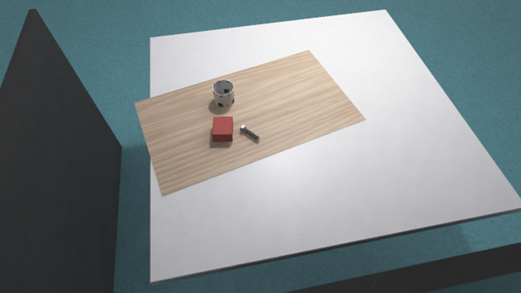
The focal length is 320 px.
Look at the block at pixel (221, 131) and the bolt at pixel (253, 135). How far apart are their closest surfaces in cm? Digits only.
2
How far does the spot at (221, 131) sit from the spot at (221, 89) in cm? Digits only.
17
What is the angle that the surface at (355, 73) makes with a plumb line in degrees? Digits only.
90
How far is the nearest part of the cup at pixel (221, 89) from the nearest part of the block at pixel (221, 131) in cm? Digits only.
6
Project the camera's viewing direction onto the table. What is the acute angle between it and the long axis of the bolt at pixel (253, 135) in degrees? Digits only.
51
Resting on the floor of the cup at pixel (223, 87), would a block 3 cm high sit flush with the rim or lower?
yes
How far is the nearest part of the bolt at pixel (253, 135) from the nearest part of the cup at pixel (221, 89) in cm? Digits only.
9
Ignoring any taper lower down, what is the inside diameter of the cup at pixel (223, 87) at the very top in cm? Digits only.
6
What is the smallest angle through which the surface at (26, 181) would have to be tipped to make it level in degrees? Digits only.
90
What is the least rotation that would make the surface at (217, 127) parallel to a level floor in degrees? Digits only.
0
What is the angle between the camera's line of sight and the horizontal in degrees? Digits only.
55
